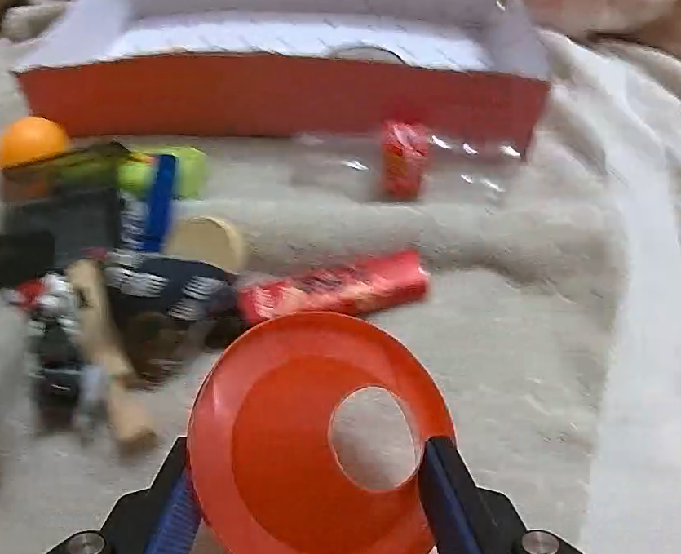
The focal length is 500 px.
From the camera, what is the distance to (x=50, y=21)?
342mm

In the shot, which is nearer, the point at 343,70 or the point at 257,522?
the point at 257,522

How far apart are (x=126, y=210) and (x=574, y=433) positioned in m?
0.193

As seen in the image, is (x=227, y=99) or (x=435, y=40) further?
(x=435, y=40)

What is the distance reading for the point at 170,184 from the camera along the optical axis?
7.18 inches

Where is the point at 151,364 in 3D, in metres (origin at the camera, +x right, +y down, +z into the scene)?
(-0.063, 0.029, 0.158)

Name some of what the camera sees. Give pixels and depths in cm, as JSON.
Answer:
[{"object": "bed", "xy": [602, 277], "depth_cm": 19.1}, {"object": "red label", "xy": [405, 159], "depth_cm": 20.6}]

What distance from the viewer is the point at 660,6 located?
1.073 feet

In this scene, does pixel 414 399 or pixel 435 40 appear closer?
pixel 414 399

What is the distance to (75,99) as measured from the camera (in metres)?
0.232

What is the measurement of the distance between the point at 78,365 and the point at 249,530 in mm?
86

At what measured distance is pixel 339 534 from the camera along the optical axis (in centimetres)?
10.2

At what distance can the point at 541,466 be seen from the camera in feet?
0.506

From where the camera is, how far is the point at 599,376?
0.570 feet

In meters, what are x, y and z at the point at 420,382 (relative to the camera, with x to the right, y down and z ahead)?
(0.019, 0.025, 0.118)

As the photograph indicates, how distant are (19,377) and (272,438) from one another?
0.123m

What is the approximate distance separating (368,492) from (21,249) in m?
0.127

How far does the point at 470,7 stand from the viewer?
1.042 ft
